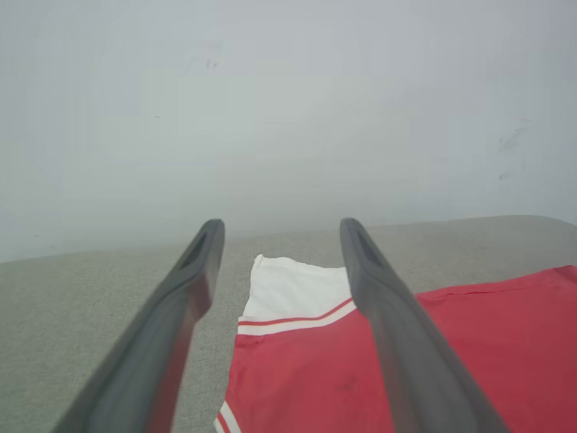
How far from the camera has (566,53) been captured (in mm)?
635

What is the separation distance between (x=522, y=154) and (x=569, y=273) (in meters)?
0.525

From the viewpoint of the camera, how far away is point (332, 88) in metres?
0.567

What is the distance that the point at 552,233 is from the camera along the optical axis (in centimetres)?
50.4

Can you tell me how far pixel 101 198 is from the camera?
584mm

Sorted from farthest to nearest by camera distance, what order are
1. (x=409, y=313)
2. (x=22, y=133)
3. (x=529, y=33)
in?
1. (x=529, y=33)
2. (x=22, y=133)
3. (x=409, y=313)

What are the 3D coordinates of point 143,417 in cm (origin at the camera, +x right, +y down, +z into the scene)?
(-2.6, 3.7, 5.4)

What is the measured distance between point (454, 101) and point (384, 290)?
28.16 inches

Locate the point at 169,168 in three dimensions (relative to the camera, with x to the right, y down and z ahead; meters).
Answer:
(-0.234, -0.095, 0.579)

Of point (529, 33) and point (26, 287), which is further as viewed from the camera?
point (529, 33)

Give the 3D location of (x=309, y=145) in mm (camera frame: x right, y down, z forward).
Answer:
(45, -150, 613)

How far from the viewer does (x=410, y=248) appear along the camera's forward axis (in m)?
0.442

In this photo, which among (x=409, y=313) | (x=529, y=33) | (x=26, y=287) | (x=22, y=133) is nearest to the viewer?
(x=409, y=313)

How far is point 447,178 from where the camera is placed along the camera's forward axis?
2.402ft

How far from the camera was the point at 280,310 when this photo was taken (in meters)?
0.317

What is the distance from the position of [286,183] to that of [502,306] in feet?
1.437

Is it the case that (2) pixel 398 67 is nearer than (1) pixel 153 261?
No

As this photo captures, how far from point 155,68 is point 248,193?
0.285m

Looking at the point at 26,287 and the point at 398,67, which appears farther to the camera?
the point at 398,67

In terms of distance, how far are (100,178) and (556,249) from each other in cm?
80.8

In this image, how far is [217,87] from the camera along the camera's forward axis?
1.723 feet

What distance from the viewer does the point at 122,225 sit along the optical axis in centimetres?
62.0

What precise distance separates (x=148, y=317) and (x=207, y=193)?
57.2 cm
